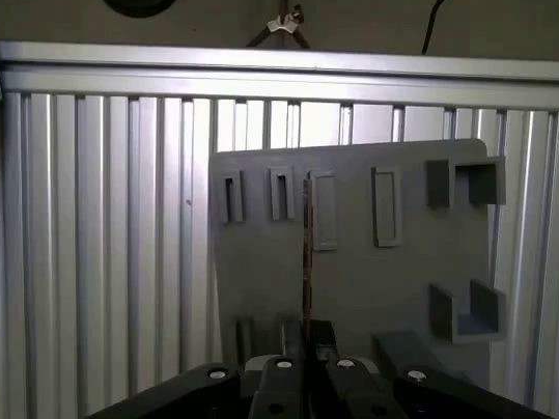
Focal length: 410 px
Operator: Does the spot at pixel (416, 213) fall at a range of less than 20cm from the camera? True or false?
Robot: False
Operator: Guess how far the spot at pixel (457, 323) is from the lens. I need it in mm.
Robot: 300mm from the camera.
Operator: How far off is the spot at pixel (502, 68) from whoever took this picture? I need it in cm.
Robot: Around 30.8cm.
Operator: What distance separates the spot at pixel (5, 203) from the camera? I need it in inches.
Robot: Estimated at 11.9in.
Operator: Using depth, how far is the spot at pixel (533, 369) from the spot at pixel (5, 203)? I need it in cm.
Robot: Estimated: 43.1cm.
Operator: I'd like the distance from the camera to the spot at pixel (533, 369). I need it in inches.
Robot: It's roughly 13.0in from the lens.
